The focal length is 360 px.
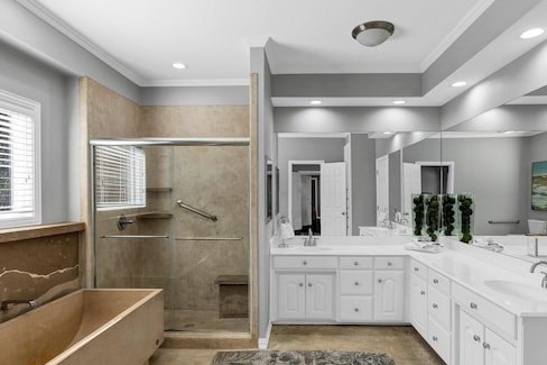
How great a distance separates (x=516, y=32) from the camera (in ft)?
7.13

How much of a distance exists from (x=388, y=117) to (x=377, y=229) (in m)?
1.23

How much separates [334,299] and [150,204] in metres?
1.96

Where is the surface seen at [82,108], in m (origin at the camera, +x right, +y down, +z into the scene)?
(-1.60, -0.62, 3.14)

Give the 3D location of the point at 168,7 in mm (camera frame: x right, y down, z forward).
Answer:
(-702, -1175, 2528)

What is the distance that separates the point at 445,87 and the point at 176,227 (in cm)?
276

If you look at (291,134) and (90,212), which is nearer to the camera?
(90,212)

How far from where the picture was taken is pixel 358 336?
10.8 ft

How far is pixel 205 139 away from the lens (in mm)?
3205

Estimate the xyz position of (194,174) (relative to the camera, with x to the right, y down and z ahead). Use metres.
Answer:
(-0.71, -0.07, 3.32)

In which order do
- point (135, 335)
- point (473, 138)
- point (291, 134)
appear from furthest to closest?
point (291, 134) → point (473, 138) → point (135, 335)

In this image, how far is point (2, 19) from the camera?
2293mm

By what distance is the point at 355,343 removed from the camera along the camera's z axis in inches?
123

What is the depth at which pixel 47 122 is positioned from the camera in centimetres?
295

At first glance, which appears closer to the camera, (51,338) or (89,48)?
(51,338)

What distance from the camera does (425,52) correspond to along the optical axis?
3.20 meters

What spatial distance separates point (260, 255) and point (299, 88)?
172 cm

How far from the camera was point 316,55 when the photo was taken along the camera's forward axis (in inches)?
129

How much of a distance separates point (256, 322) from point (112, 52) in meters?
2.70

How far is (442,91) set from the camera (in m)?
3.36

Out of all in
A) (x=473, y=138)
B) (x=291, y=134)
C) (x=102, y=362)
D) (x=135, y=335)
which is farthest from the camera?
(x=291, y=134)

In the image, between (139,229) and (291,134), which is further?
(291,134)

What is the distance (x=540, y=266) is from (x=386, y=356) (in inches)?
52.6
